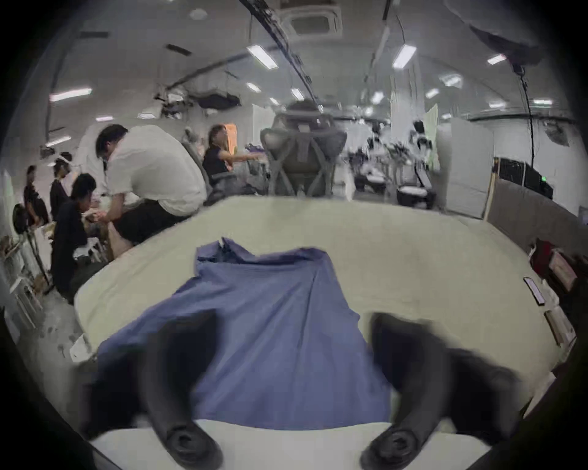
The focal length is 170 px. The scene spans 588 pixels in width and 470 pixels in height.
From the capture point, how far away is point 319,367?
0.207 meters

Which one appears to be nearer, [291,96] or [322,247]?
[322,247]

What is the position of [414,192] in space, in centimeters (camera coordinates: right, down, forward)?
(194.5, -70.0, 236.0)

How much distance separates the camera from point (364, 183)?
132.02 inches

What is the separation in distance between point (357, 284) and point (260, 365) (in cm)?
26.6

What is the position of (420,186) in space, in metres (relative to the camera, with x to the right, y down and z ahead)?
(2.210, -0.862, 2.472)

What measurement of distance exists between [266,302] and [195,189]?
84.8cm

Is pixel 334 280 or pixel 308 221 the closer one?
pixel 334 280

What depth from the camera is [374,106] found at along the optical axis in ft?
17.603

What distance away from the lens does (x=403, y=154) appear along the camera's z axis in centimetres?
235.3

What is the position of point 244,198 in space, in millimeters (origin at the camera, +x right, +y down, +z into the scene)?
(-343, -255, 1140)

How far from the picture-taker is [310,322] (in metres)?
0.283

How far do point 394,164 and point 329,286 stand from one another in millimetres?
3792

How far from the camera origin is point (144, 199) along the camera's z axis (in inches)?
27.12

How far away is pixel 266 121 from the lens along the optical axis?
240.95 inches

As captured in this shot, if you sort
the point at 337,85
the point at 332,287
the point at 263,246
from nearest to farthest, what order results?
the point at 332,287, the point at 263,246, the point at 337,85

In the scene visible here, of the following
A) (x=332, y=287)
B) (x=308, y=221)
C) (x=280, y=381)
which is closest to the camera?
(x=280, y=381)

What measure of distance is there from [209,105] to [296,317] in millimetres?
7488

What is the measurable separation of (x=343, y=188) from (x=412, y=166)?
163.7 centimetres

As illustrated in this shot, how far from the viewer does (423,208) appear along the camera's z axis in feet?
7.900

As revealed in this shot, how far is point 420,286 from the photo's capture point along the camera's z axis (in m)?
0.345

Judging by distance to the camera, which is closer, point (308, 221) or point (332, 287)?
point (332, 287)

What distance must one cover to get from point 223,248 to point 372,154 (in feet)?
11.868
